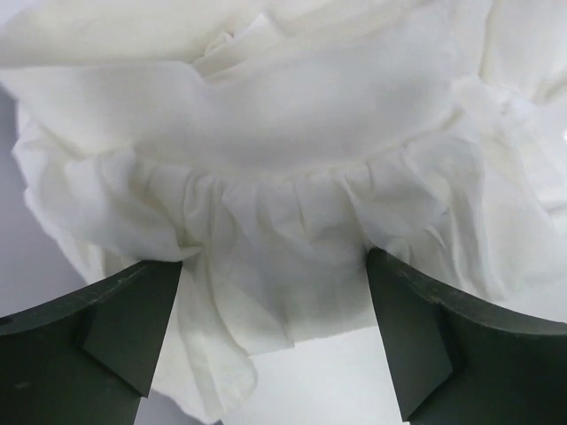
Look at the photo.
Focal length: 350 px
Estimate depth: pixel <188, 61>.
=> 11.3 cm
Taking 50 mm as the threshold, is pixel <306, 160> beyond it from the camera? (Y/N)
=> Y
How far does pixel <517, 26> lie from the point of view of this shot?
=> 11.5 cm
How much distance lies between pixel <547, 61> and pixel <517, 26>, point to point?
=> 1.7 cm
